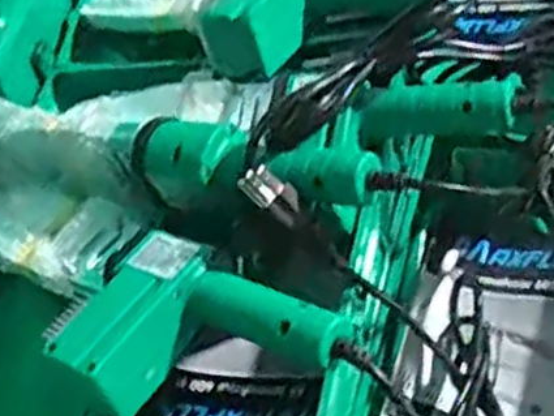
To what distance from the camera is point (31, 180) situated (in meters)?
0.67

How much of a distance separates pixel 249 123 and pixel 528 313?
242mm

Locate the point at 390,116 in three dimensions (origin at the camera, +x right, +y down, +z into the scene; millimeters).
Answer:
(75, -58, 572)

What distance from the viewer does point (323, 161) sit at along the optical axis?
1.716ft

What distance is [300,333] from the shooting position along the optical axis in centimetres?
47.7

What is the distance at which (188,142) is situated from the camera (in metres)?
0.57

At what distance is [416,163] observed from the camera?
0.63 metres

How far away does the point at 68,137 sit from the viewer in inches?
23.83

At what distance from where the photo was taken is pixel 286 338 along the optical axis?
18.95 inches

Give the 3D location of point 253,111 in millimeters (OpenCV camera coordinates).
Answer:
(-14, -67, 631)

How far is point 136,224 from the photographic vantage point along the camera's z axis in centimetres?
59.8

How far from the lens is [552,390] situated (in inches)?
23.14

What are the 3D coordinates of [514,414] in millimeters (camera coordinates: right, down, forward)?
(164, 142, 586)
